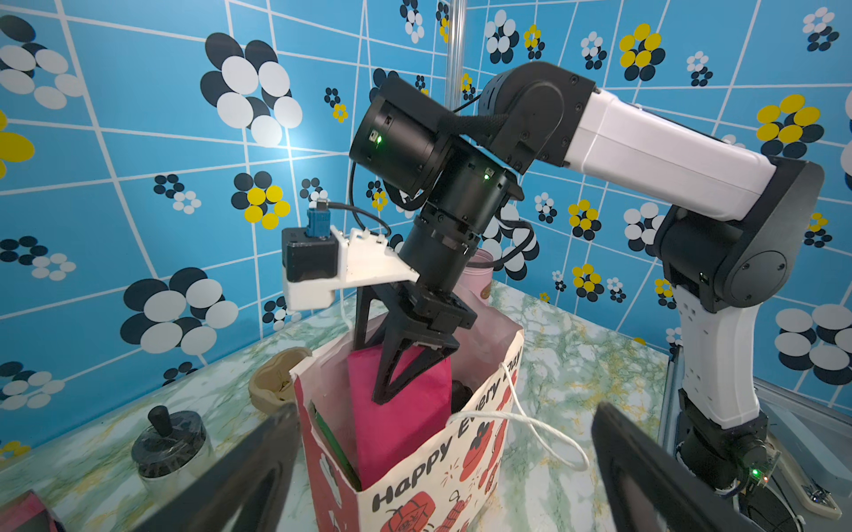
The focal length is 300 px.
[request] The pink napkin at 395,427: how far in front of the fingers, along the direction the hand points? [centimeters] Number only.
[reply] 10.8
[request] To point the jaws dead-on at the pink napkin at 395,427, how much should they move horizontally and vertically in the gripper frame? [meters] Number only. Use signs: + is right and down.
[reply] [-0.042, 0.166]
